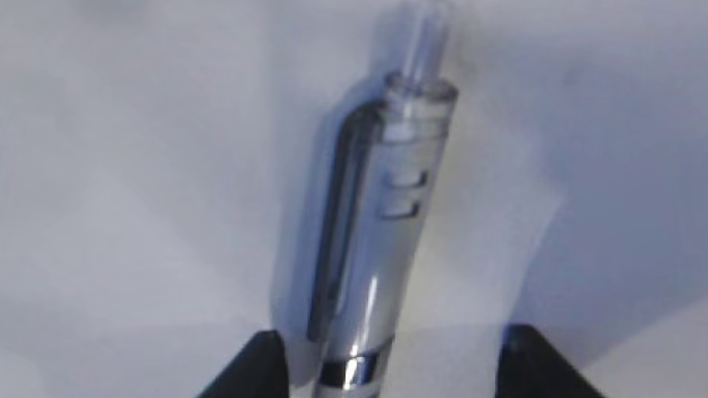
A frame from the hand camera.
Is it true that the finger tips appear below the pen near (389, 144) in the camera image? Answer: yes
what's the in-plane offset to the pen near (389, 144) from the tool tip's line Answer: right 0.0 cm, up 4.0 cm
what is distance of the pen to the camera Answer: 9.9 cm
